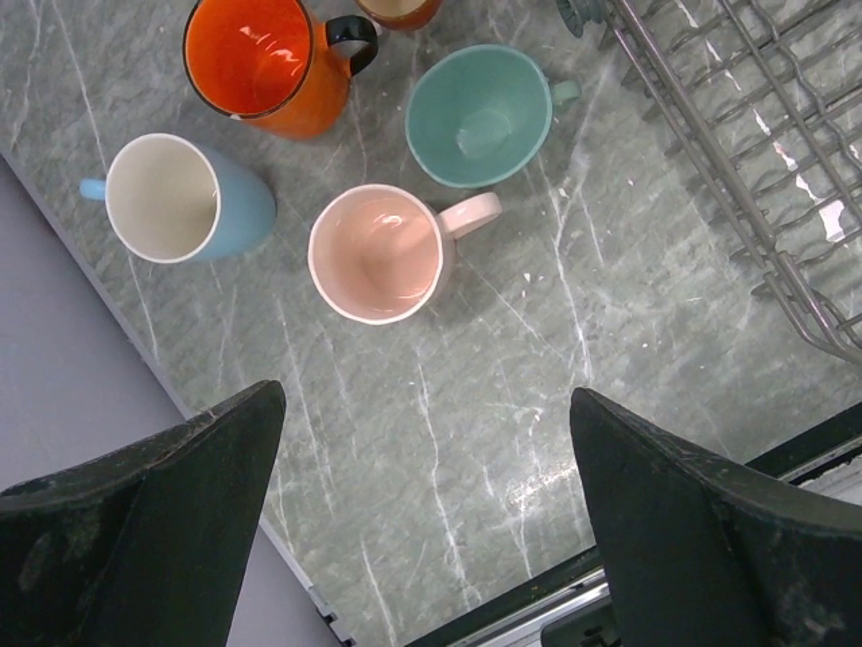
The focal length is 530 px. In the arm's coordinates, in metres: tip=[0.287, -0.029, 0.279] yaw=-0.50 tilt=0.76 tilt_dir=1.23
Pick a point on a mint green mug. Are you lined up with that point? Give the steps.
Mint green mug: at (480, 111)
Spot straight below the gripper: (491, 308)
Offset right in the picture ≈ -0.009 m
Offset up in the picture ≈ 0.148 m
Picture right, in the arm's axes = (cos(yaw), sin(yaw)) = (cos(-0.50), sin(-0.50)) = (0.878, -0.479)
Picture up, in the arm's axes = (-sin(yaw), cos(yaw)) = (0.479, 0.878)
Move = offset right * picture right + offset up * picture up = -0.009 * (0.878, -0.479) + 0.148 * (0.479, 0.878) = (0.063, 0.134) m
Goal = tip + move = (0.287, -0.029) + (0.063, 0.134) = (0.350, 0.105) m
Length of the move = sqrt(0.063^2 + 0.134^2) = 0.148 m
Lined up (within 0.02 m)? 0.148 >= 0.02, so no
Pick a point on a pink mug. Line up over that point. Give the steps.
Pink mug: at (381, 252)
Spot straight below the gripper: (491, 308)
Offset right in the picture ≈ -0.086 m
Offset up in the picture ≈ 0.044 m
Picture right, in the arm's axes = (cos(yaw), sin(yaw)) = (cos(-0.50), sin(-0.50)) = (0.878, -0.479)
Picture up, in the arm's axes = (-sin(yaw), cos(yaw)) = (0.479, 0.878)
Move = offset right * picture right + offset up * picture up = -0.086 * (0.878, -0.479) + 0.044 * (0.479, 0.878) = (-0.054, 0.080) m
Goal = tip + move = (0.287, -0.029) + (-0.054, 0.080) = (0.233, 0.051) m
Length of the move = sqrt((-0.054)^2 + 0.080^2) = 0.097 m
Lined up before the move (within 0.02 m)? 0.097 >= 0.02, so no
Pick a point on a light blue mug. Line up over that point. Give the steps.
Light blue mug: at (181, 202)
Spot straight below the gripper: (491, 308)
Offset right in the picture ≈ -0.238 m
Offset up in the picture ≈ 0.084 m
Picture right, in the arm's axes = (cos(yaw), sin(yaw)) = (cos(-0.50), sin(-0.50)) = (0.878, -0.479)
Picture up, in the arm's axes = (-sin(yaw), cos(yaw)) = (0.479, 0.878)
Move = offset right * picture right + offset up * picture up = -0.238 * (0.878, -0.479) + 0.084 * (0.479, 0.878) = (-0.169, 0.188) m
Goal = tip + move = (0.287, -0.029) + (-0.169, 0.188) = (0.118, 0.159) m
Length of the move = sqrt((-0.169)^2 + 0.188^2) = 0.253 m
Lined up before the move (within 0.02 m)? 0.253 >= 0.02, so no
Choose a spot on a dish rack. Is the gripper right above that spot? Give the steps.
Dish rack: at (752, 81)
Spot straight below the gripper: (491, 308)
Offset right in the picture ≈ 0.179 m
Offset up in the picture ≈ 0.159 m
Picture right, in the arm's axes = (cos(yaw), sin(yaw)) = (cos(-0.50), sin(-0.50)) = (0.878, -0.479)
Picture up, in the arm's axes = (-sin(yaw), cos(yaw)) = (0.479, 0.878)
Move = offset right * picture right + offset up * picture up = 0.179 * (0.878, -0.479) + 0.159 * (0.479, 0.878) = (0.233, 0.054) m
Goal = tip + move = (0.287, -0.029) + (0.233, 0.054) = (0.520, 0.025) m
Length of the move = sqrt(0.233^2 + 0.054^2) = 0.239 m
Lined up (within 0.02 m)? 0.239 >= 0.02, so no
